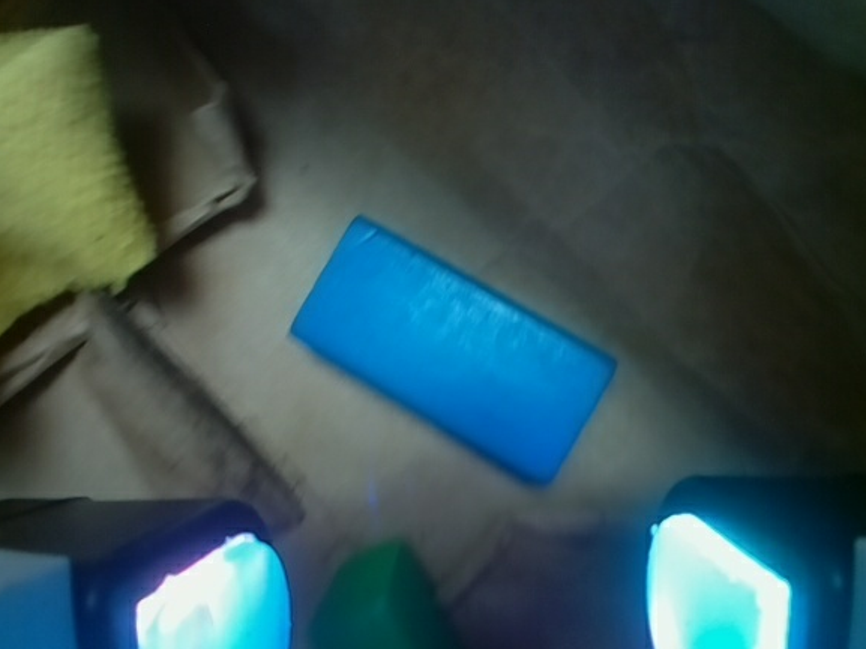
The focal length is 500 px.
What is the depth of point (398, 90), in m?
0.113
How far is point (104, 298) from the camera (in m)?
0.107
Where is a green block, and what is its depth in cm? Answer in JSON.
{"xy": [383, 630], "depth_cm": 7.8}
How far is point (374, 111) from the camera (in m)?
0.113
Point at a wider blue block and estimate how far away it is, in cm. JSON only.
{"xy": [452, 349], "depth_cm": 9.8}
